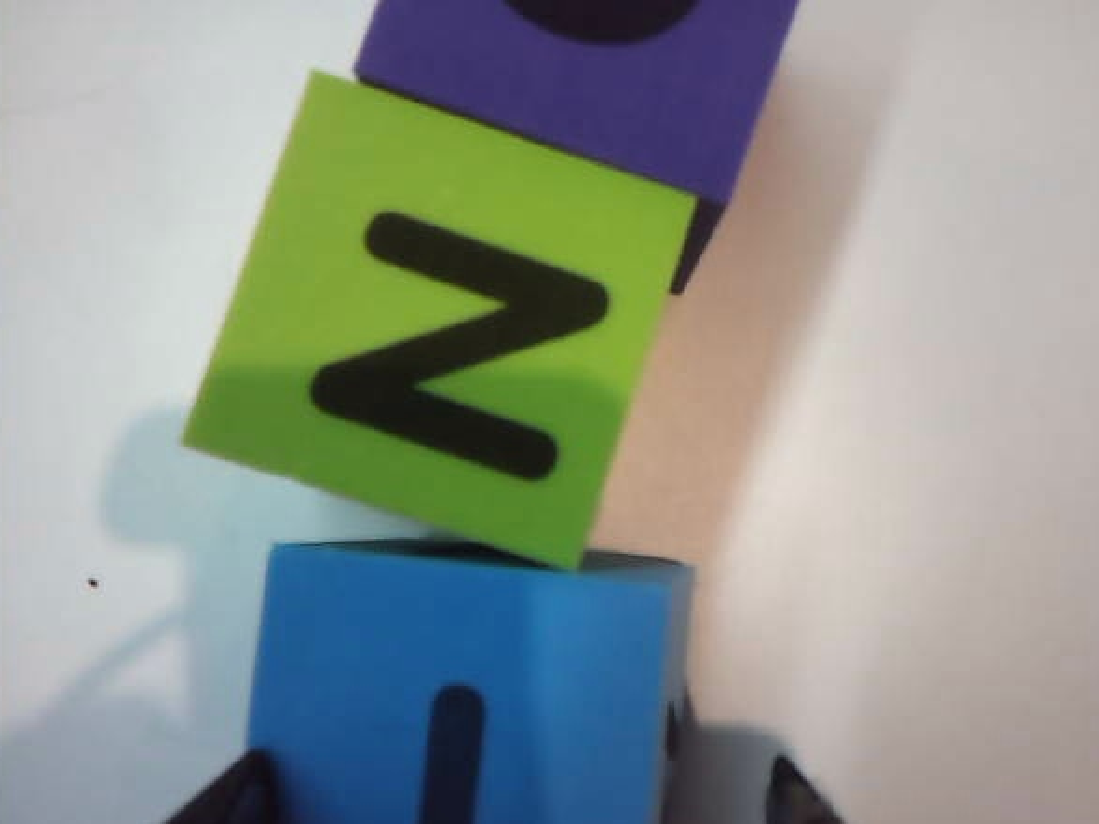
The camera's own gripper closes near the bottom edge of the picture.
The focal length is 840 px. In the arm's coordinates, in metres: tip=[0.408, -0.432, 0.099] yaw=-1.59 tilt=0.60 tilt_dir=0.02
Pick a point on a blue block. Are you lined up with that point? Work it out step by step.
Blue block: at (464, 718)
Where the gripper would land if lowered straight down: (519, 780)
Error right in the picture ≈ -0.006 m
Error up in the picture ≈ 0.007 m
Picture right, in the arm's axes = (cos(yaw), sin(yaw)) = (cos(-1.59), sin(-1.59)) = (-0.019, -1.000)
Picture up, in the arm's axes = (-sin(yaw), cos(yaw)) = (1.000, -0.019)
Move = error right * picture right + error up * picture up = -0.006 * (-0.019, -1.000) + 0.007 * (1.000, -0.019) = (0.007, 0.006) m
New position = tip + move = (0.408, -0.432) + (0.007, 0.006) = (0.415, -0.426) m
Length of the move = sqrt(0.007^2 + 0.006^2) = 0.009 m
Lined up (within 0.02 m)? 0.009 < 0.02, so yes
